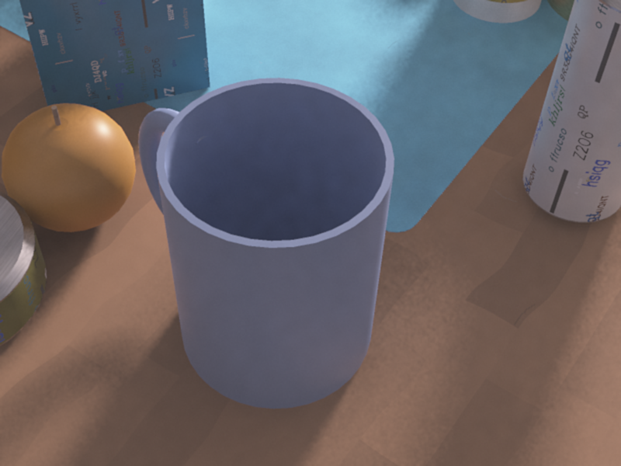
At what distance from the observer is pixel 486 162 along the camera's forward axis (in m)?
0.491

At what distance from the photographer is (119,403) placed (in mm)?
391

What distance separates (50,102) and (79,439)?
198 millimetres

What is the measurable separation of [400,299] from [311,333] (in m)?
0.091

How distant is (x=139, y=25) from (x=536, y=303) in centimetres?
24.9

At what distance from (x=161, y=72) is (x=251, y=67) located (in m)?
0.060

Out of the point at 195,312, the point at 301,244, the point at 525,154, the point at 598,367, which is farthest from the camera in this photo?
the point at 525,154

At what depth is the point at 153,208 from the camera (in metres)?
0.464

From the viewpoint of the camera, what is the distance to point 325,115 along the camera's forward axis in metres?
0.368

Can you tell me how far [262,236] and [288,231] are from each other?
0.042 ft

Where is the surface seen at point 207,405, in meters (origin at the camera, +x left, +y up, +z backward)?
(0.045, -0.075, -0.392)

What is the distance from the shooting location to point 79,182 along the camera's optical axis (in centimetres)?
41.3

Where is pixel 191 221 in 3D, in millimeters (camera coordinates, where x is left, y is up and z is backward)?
(41, 4, -313)

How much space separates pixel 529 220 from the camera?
465mm

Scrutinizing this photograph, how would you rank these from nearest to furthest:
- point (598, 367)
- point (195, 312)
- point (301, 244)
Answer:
point (301, 244), point (195, 312), point (598, 367)

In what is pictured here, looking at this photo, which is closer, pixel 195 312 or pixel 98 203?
pixel 195 312

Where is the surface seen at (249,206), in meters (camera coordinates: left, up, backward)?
(0.028, 0.012, -0.415)

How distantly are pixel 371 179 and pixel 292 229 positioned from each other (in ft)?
0.247

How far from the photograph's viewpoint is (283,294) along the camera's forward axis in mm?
327

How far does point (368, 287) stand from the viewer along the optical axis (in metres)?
0.358

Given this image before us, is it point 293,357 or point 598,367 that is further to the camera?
point 598,367

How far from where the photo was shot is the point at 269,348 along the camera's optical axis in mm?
355
